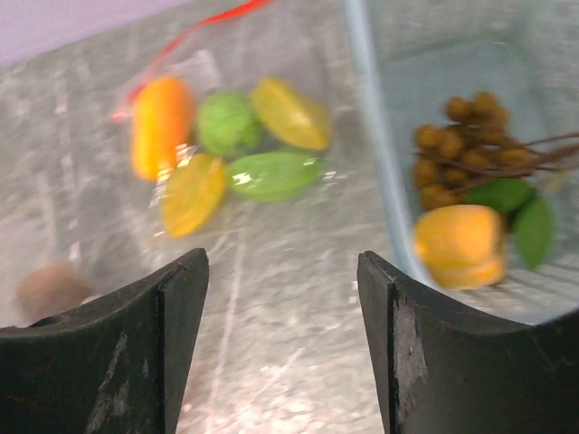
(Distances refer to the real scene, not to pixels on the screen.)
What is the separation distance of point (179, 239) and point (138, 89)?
0.201 m

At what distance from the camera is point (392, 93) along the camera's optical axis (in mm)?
384

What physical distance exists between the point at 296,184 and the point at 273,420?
244mm

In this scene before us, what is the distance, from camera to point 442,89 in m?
0.374

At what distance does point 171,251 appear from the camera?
0.410m

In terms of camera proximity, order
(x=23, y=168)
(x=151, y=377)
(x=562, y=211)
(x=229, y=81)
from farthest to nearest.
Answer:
(x=23, y=168) > (x=229, y=81) > (x=562, y=211) > (x=151, y=377)

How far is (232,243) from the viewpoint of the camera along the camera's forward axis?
15.66 inches

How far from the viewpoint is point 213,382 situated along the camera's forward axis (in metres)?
0.381

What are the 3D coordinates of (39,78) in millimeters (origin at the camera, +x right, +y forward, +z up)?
(-350, 479, 186)

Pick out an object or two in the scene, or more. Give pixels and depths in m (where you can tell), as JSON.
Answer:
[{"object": "basket", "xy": [370, 117]}, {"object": "orange fruit", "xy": [457, 245], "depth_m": 0.232}]

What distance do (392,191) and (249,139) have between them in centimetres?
19.9

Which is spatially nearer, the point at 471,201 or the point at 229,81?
the point at 471,201

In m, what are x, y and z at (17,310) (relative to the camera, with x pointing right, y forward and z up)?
(-0.347, 0.438, -0.120)

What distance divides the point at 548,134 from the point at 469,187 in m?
0.144

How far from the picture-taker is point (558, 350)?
0.040 m

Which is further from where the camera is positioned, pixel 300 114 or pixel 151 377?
pixel 300 114

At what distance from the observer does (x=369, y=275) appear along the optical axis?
12.4 cm

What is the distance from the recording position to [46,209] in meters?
0.450
